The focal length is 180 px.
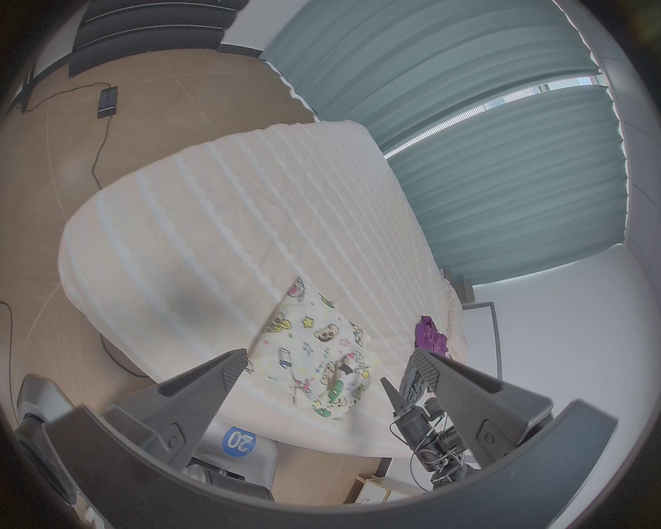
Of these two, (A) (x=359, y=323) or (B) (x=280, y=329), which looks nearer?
(B) (x=280, y=329)

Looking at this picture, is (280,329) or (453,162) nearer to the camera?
(280,329)

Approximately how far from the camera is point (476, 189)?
1195mm

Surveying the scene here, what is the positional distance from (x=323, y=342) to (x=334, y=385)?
0.307 ft

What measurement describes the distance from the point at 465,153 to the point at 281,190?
154.4 cm

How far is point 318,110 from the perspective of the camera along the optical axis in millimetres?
1337

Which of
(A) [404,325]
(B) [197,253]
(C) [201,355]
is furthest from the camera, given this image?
(A) [404,325]

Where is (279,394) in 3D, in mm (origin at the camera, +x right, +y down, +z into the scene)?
(-90, 233, 270)

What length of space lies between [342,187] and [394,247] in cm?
38.2

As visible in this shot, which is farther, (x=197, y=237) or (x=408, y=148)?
(x=408, y=148)

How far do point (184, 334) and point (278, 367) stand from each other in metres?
0.147

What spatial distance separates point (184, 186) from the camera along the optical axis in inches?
9.32

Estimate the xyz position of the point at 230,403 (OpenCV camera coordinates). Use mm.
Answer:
(-154, 217, 212)

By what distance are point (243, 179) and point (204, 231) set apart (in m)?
0.145

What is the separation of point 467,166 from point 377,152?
2.683 feet

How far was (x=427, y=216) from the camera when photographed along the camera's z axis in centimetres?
158.1

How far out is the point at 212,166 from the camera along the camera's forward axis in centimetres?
28.0

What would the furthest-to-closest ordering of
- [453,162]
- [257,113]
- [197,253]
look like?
[453,162] > [257,113] > [197,253]

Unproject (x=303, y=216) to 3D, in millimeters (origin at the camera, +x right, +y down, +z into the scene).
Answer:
(-64, -117, 424)

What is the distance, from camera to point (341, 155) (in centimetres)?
65.5

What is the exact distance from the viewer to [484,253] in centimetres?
151.9

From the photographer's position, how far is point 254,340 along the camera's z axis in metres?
0.271

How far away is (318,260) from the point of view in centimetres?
42.9
